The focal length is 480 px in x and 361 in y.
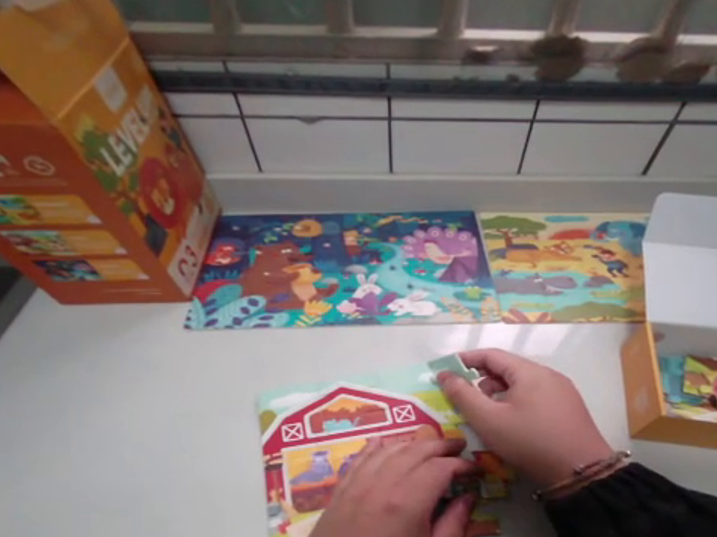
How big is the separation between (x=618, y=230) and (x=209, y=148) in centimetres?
48.8

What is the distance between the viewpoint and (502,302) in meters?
0.486

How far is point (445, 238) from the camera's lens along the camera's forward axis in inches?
23.15

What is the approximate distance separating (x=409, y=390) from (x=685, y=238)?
312 mm

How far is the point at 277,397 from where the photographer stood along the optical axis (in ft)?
1.323

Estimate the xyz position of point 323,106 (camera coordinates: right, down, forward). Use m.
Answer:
(-0.030, -0.210, 0.554)

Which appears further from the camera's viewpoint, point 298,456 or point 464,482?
point 298,456

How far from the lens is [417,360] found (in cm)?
42.1

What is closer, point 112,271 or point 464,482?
point 464,482

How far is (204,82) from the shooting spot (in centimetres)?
54.5

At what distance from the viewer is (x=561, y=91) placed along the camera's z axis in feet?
1.712

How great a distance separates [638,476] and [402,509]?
5.74 inches

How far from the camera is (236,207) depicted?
64.9 cm

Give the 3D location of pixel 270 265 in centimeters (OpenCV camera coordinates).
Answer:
(-9.4, 0.0, 56.1)

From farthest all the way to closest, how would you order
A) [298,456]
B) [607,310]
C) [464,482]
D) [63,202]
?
[607,310] > [63,202] > [298,456] > [464,482]

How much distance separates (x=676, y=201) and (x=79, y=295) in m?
0.580

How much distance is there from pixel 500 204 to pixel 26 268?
50.0cm

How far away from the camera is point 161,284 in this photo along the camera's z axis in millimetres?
489

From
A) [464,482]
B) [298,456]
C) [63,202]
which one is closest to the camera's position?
[464,482]

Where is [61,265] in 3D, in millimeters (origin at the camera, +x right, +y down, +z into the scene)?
(-258, 2, 476)

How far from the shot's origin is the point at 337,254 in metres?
0.573

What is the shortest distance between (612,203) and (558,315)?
24.8 cm

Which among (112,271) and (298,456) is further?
(112,271)
